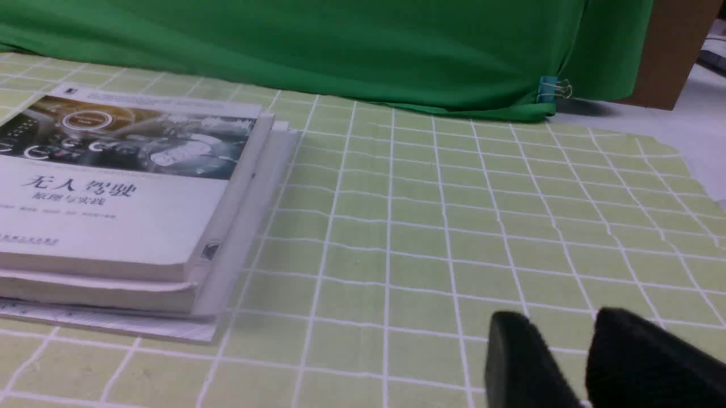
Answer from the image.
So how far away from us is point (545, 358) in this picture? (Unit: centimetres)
9.1cm.
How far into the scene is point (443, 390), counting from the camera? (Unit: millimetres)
271mm.
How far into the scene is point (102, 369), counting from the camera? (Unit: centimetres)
26.1cm.
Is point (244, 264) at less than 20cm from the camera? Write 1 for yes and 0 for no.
0
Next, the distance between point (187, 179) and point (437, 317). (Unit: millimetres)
192mm.
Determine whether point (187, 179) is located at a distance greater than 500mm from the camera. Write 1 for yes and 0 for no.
0
